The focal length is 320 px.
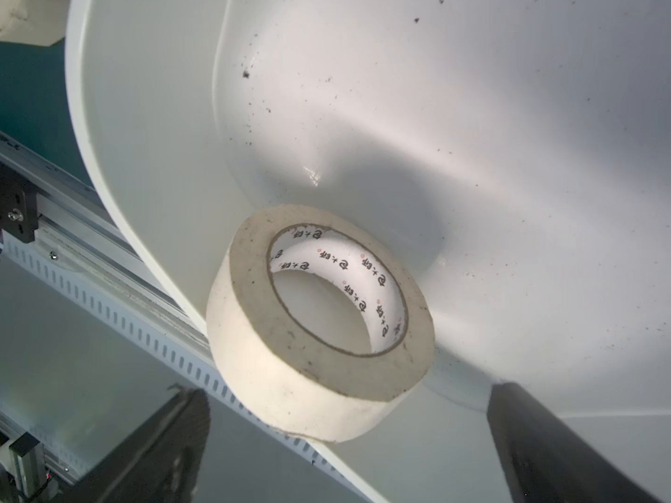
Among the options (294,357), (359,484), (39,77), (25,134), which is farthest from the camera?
(25,134)

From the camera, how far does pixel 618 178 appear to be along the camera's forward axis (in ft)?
0.508

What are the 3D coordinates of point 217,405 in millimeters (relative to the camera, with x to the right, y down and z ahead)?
(-123, 150, 339)

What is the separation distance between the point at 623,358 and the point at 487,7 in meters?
0.197

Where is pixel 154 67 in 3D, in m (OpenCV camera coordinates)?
(-0.091, -0.086, 0.155)

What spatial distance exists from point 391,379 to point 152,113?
6.66 inches

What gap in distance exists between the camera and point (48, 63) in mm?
249

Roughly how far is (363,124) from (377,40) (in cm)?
4.1

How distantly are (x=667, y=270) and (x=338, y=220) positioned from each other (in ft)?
0.585

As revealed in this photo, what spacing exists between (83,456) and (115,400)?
0.192m

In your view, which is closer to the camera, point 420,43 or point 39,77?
point 420,43

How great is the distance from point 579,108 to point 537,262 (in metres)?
0.078

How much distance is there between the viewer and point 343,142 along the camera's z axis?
19.1cm

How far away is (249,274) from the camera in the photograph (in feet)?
0.445

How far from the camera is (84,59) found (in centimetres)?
12.9

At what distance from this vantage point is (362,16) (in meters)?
0.163

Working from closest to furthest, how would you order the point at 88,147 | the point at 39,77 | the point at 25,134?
the point at 88,147 < the point at 39,77 < the point at 25,134

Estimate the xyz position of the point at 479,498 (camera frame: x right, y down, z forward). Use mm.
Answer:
(83, 131, 185)

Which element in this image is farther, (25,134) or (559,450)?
(25,134)

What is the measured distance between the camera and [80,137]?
0.464 ft

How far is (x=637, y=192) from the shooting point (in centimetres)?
15.4

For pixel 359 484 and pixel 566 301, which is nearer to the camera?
pixel 359 484

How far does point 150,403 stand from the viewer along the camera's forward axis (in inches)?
15.03
